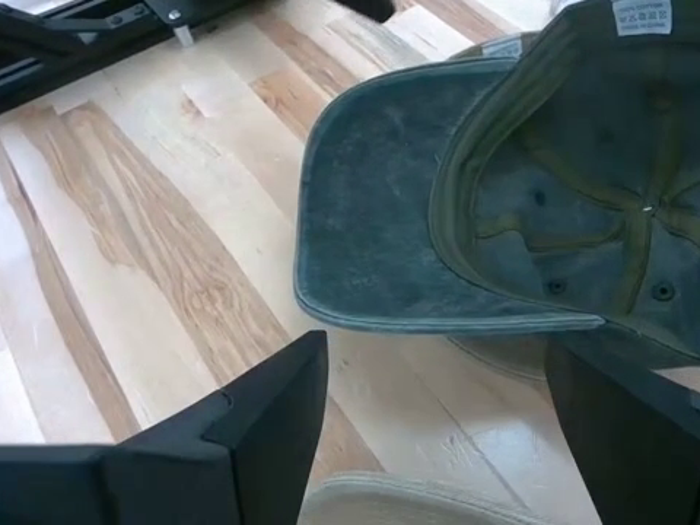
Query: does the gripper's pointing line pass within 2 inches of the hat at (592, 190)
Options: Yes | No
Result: No
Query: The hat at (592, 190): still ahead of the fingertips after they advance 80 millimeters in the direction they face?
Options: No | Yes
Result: Yes
